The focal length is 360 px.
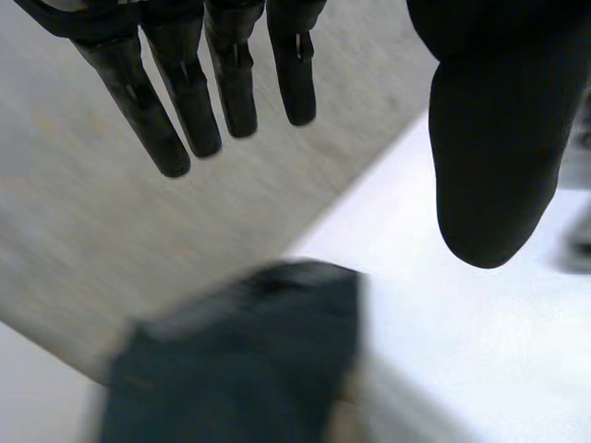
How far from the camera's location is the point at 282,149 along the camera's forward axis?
2.277ft

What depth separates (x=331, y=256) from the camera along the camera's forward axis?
59.2 centimetres

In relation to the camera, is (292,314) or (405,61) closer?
(292,314)

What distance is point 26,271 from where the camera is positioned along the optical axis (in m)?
0.57

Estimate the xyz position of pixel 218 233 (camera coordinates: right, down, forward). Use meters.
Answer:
(-0.144, 0.016, 0.672)

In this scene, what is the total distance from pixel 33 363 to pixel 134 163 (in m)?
0.35

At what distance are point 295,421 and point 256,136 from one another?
1.678 ft

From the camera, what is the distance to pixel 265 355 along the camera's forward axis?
320 mm

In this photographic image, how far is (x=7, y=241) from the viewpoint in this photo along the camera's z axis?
0.55 m

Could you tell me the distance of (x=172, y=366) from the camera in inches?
12.58

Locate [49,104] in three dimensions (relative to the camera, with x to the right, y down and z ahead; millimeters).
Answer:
(-375, -182, 545)

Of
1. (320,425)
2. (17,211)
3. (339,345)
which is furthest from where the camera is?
(17,211)

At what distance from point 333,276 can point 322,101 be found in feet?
1.24

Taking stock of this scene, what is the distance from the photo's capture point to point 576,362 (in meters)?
0.30

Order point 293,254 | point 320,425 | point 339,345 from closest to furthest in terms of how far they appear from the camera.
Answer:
1. point 320,425
2. point 339,345
3. point 293,254

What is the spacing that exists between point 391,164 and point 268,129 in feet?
0.82

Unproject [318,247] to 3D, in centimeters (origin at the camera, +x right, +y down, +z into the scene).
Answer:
(3.9, 4.1, 64.6)

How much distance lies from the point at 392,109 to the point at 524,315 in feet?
1.75

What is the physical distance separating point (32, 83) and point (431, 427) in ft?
2.21

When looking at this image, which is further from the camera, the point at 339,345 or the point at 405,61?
the point at 405,61

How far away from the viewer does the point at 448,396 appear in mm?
327

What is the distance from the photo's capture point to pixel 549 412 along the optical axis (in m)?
0.29

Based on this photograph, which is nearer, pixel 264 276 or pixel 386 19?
pixel 264 276
